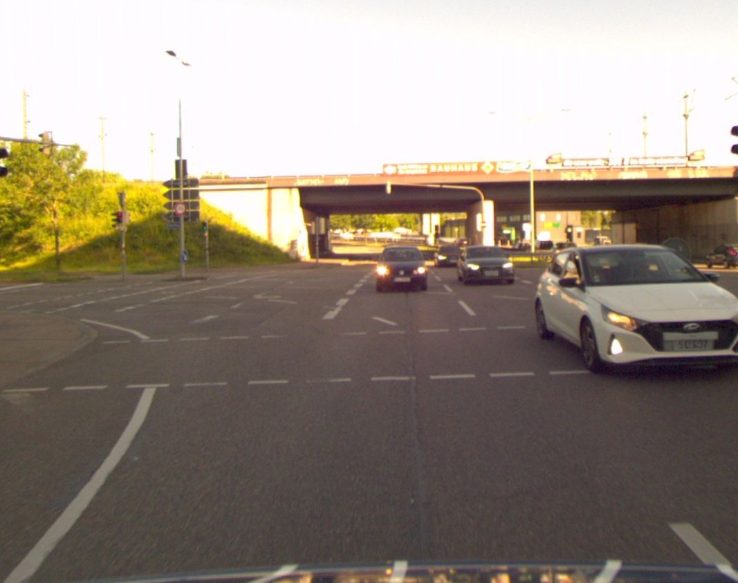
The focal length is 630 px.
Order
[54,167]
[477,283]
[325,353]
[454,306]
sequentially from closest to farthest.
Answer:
[325,353], [454,306], [477,283], [54,167]

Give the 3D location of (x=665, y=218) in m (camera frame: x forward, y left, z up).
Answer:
(59.92, -29.23, 7.26)

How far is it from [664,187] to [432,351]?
46394 millimetres

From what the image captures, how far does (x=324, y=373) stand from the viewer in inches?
334

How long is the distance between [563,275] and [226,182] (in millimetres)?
47379

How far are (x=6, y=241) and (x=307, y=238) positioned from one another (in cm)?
2266

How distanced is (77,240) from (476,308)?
40694 millimetres

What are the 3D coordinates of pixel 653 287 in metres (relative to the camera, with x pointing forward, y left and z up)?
(8.01, -3.72, 0.06)

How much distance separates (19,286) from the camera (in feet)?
92.2

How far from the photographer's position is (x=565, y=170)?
158ft

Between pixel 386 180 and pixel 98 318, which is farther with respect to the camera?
pixel 386 180

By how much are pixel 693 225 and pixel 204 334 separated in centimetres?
5297

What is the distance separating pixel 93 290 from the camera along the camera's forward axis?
84.1 feet

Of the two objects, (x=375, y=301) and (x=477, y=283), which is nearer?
(x=375, y=301)

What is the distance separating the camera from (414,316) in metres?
14.1

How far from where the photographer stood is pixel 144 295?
22.4 m

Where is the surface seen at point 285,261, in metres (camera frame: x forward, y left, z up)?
(47.83, 6.19, 2.36)

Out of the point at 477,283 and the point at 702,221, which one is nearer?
the point at 477,283

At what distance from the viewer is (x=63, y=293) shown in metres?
24.4

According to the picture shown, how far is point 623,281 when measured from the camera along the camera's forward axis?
849 cm

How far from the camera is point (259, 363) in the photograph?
370 inches

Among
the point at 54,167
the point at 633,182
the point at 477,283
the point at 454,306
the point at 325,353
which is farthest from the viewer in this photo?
the point at 633,182

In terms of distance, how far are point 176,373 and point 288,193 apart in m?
44.7
